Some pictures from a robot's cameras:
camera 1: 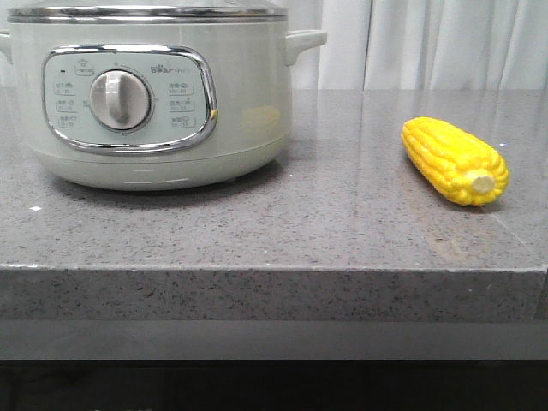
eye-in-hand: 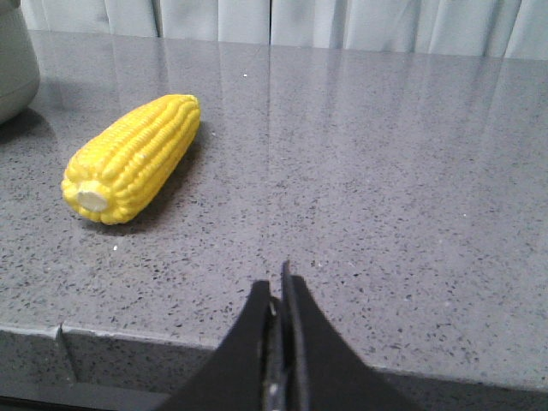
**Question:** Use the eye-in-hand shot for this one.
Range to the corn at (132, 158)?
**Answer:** around 24.9 centimetres

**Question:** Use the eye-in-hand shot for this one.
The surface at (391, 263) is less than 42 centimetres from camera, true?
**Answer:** yes

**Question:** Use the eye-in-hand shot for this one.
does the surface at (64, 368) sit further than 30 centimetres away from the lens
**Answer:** no

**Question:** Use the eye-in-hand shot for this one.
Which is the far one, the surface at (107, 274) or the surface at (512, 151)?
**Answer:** the surface at (512, 151)

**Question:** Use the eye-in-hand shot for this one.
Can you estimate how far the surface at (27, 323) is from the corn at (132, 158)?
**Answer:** around 10.2 centimetres

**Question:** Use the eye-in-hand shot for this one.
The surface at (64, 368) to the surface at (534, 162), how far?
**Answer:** around 37.0 centimetres

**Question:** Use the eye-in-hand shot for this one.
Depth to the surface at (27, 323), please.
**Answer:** around 19.3 centimetres

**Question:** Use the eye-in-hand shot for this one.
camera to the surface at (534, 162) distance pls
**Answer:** around 35.6 centimetres

